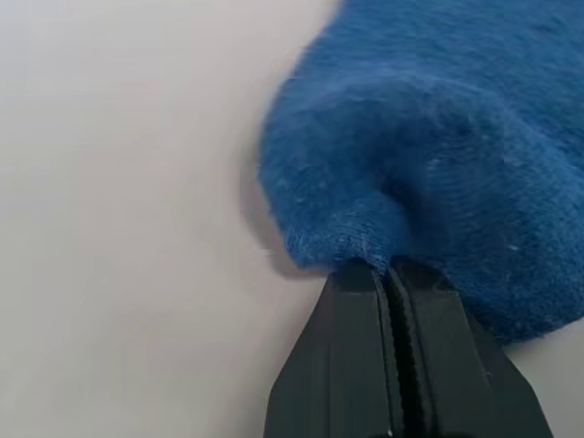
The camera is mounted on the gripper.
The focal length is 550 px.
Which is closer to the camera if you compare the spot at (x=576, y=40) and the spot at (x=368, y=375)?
the spot at (x=368, y=375)
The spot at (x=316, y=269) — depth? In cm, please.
approx. 10.5 centimeters
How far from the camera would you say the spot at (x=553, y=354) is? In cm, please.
approx. 9.2 centimeters
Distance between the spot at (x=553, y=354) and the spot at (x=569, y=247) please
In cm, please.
approx. 2.0 centimeters
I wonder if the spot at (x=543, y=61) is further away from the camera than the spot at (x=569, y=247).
yes
